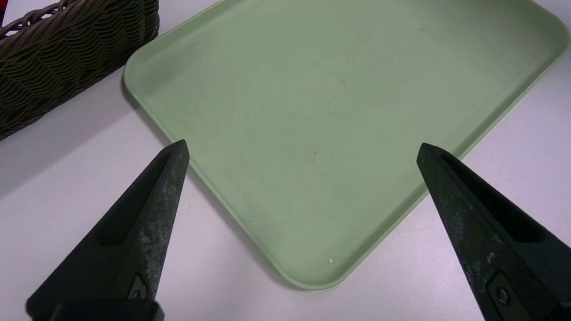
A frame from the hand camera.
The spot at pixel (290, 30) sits 0.32 meters from the camera.
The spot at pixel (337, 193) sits 0.25 meters from the camera.
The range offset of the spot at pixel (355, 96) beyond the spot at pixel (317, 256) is 0.05 meters.
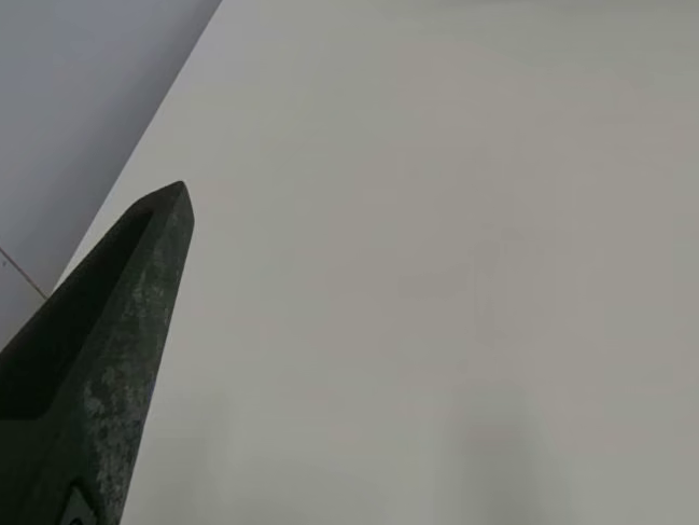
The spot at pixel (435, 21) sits 0.43 meters from the camera.
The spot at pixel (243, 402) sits 0.27 meters from the camera.
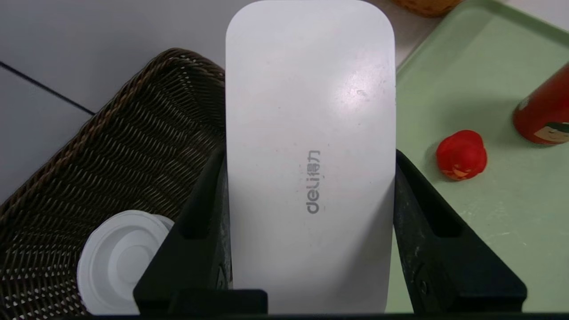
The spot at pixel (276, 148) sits 0.11 meters from the camera.
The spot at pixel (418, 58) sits 0.34 meters from the camera.
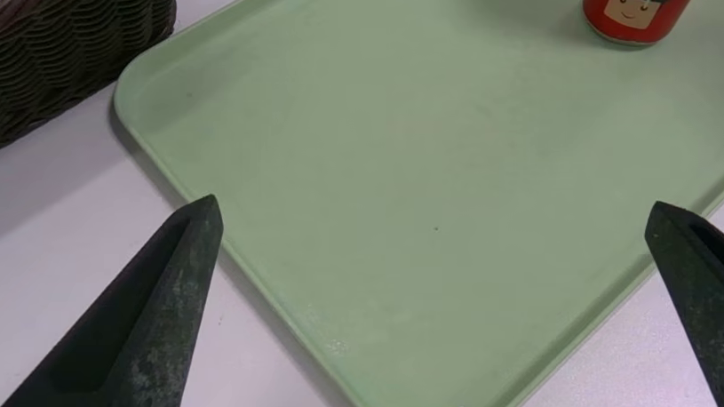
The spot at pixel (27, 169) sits 0.31 meters from the camera.
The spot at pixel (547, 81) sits 0.33 meters from the camera.
